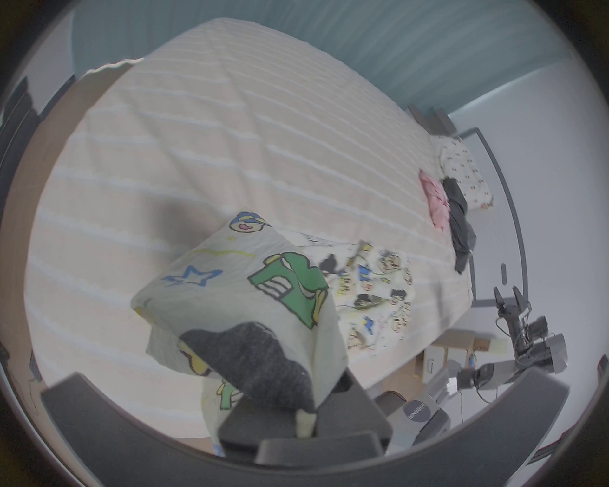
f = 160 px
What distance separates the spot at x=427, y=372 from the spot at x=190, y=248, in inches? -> Roughly 67.5 in.
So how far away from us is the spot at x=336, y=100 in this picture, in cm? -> It's 44.8 cm away.
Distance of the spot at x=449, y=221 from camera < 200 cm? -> Yes
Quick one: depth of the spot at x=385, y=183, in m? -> It's 0.453 m away.
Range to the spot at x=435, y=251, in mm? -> Looks like 553 mm.
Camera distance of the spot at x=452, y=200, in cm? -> The spot at x=452, y=200 sits about 71.2 cm away.
